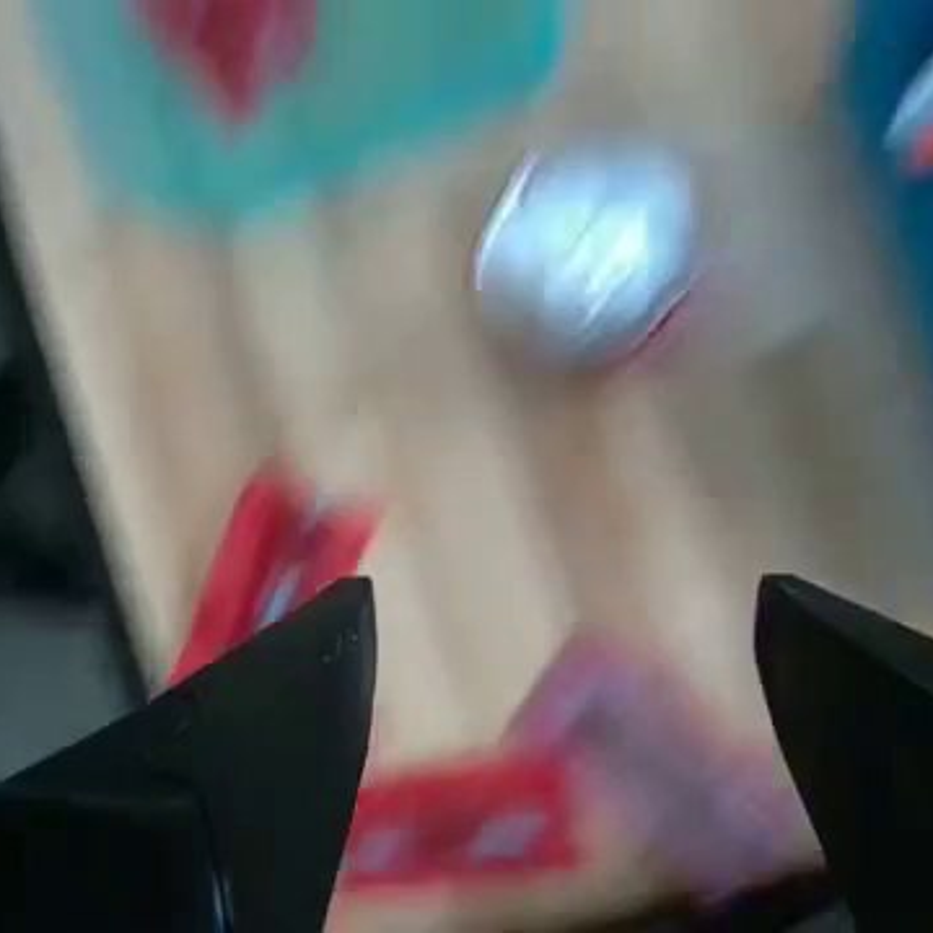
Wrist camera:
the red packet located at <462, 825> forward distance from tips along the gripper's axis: 186 millimetres
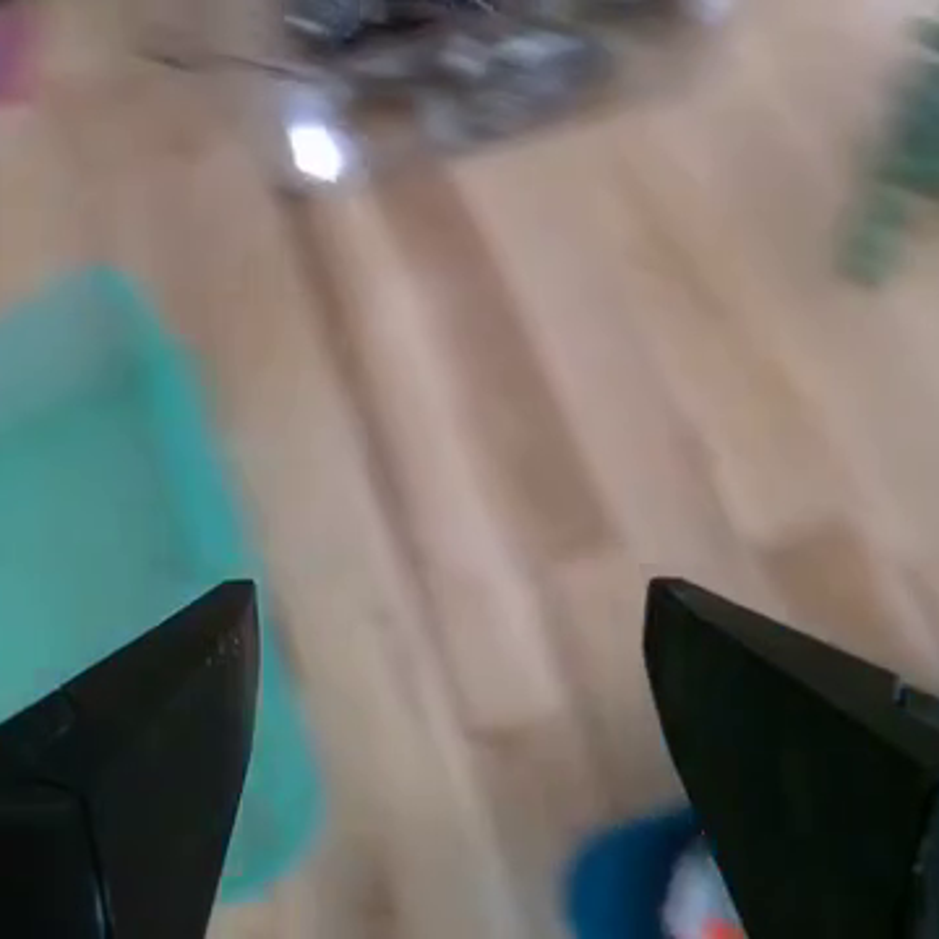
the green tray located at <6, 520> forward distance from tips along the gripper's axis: 282 millimetres
